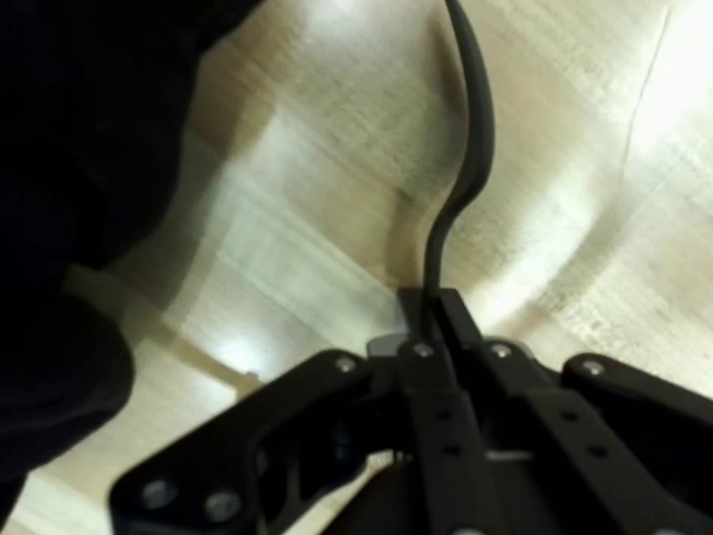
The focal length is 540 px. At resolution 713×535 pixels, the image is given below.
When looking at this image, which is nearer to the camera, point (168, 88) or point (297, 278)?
point (168, 88)

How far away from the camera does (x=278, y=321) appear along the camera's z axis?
6.89 inches

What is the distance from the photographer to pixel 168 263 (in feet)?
0.551

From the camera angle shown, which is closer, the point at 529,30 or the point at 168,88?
the point at 168,88

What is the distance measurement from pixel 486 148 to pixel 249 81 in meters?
0.069

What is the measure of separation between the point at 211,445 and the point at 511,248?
0.369ft

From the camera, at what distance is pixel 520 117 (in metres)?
0.158

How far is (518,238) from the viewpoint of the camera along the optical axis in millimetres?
169

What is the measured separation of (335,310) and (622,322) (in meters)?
0.093

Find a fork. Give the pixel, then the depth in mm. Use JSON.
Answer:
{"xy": [480, 140], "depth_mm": 153}

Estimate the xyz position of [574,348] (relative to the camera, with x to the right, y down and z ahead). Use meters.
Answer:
(0.071, 0.027, 0.182)

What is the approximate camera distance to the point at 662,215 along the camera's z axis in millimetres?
168

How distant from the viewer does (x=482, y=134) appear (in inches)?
6.00

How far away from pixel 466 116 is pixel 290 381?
9.2 centimetres

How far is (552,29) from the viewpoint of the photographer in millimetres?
151

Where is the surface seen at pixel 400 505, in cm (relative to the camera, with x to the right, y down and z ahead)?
(0.7, 3.6, 8.3)

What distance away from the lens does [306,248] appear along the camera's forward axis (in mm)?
168

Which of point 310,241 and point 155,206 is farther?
point 310,241
